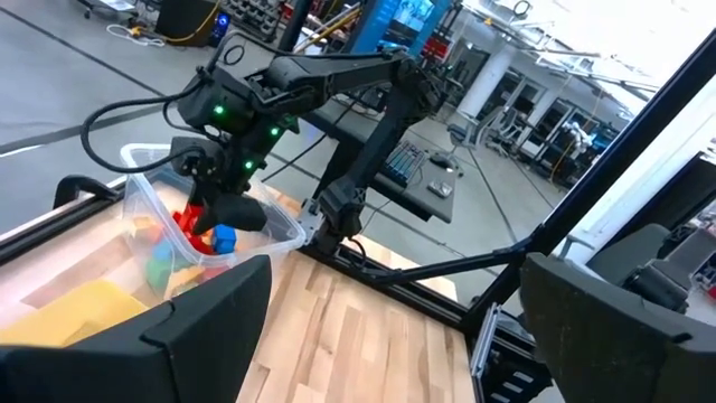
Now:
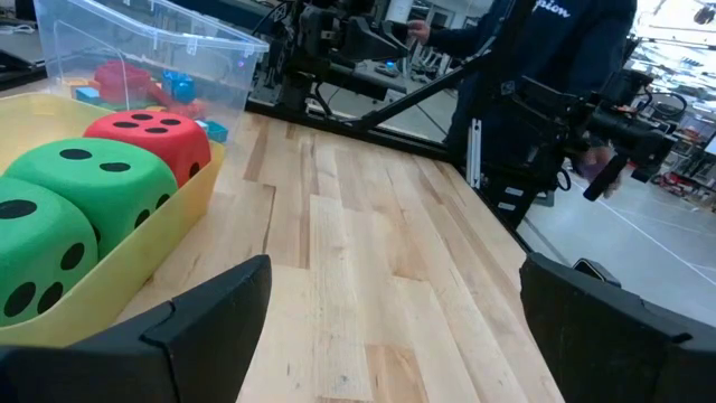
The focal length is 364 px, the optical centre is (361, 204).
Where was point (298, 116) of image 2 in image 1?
[326, 259]
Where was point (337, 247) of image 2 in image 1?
out of view
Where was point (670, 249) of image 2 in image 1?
out of view
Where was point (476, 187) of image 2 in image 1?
[476, 376]
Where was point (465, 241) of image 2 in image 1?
out of view
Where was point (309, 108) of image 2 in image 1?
[341, 248]
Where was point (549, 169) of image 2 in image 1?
hidden
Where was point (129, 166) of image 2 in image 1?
out of view
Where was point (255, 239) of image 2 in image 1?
out of view
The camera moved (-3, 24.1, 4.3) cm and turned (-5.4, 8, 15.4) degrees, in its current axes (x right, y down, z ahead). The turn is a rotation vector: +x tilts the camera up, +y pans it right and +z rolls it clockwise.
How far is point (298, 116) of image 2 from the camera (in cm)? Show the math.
In image 1: (326, 259)
Lens distortion: small
Corrected for the turn = (326, 259) rotated by (5.4, -8, -15.4) degrees = (287, 240)
Parallax in y = 240 - 116 = 124 px
Pixels from centre = 240 - 204 = 36 px
Depth = (focal length * move down - pixels from centre * move ahead) / parallax = (364 * 24.1 - 36 * 4.3) / 124 = (8772.4 - 154.8) / 124 = 8617.6 / 124 = 69.5 cm
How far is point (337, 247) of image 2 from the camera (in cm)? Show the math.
In image 1: out of view, so can't triangulate
Depth ≈ 39.1 cm
